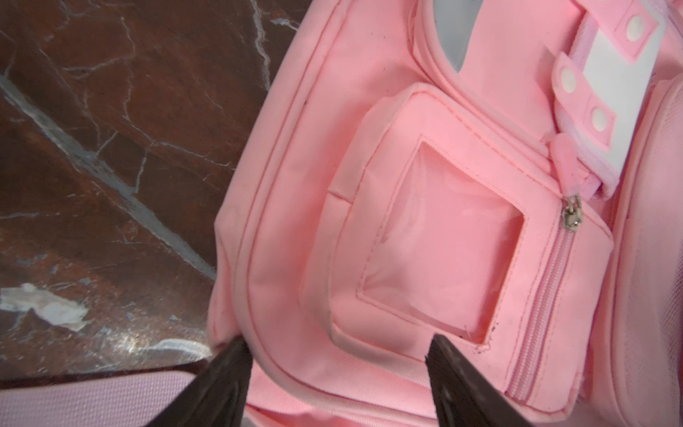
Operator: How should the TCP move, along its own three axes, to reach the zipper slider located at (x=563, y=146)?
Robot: Right by 11.3 centimeters; up by 6.2 centimeters; forward by 6.0 centimeters
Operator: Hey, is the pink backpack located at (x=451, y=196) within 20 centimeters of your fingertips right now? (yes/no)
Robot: Yes
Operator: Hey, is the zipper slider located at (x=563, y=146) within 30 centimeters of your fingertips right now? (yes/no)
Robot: Yes
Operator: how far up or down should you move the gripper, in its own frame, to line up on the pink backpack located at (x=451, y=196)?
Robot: Up by 4.3 centimeters
